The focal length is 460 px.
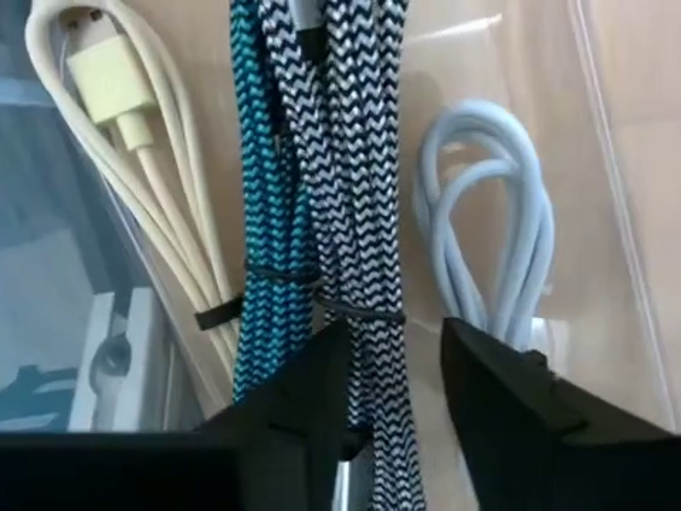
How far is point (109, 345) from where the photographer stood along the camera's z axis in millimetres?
119

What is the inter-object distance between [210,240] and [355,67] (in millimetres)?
52

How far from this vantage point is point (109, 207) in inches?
4.55

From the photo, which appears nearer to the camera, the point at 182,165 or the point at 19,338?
the point at 182,165

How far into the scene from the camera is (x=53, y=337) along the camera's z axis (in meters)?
0.129

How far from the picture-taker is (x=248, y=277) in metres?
0.101

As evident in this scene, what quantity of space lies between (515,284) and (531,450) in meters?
0.045

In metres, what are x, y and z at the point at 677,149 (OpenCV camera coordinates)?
(0.079, -0.025, 0.106)

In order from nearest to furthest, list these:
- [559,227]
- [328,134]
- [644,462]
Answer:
[644,462] < [328,134] < [559,227]

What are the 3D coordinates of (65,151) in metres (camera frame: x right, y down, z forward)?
(-0.067, -0.026, 0.113)

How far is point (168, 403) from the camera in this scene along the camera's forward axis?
0.388 ft

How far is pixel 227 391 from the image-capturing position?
0.424ft

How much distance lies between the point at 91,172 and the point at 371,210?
0.238 feet

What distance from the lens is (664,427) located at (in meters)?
0.126

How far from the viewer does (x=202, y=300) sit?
0.367 feet

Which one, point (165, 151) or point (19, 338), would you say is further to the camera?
point (19, 338)
